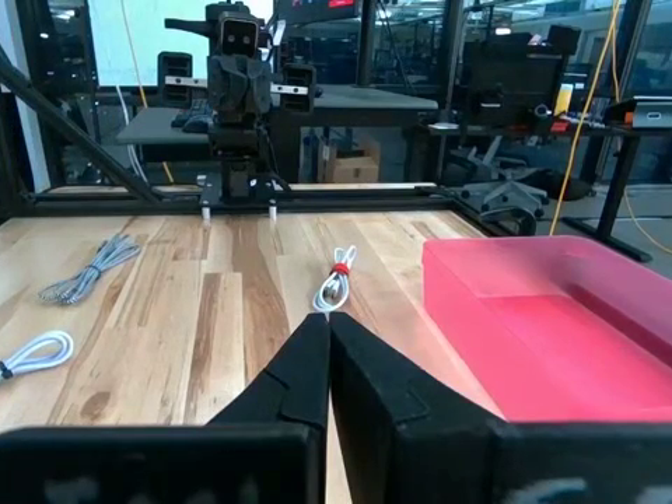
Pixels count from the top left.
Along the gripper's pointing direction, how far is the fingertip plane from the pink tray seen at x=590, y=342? Around 0.27 m to go.
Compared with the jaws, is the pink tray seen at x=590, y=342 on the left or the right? The answer is right.
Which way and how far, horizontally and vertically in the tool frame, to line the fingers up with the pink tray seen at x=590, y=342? Move the gripper 0.27 m to the right and 0.17 m down.
